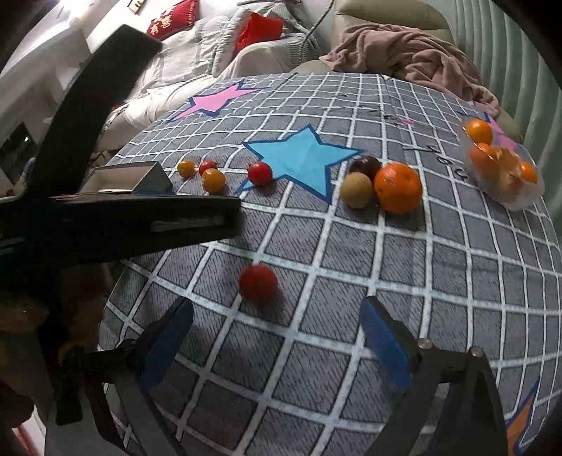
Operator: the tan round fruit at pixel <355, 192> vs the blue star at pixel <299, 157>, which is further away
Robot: The blue star
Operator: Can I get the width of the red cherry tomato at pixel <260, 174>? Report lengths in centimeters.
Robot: 2.1 cm
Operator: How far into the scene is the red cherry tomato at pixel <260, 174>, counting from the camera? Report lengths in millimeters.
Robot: 179 mm
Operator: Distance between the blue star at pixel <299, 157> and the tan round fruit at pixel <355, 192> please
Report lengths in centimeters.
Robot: 8.3 cm
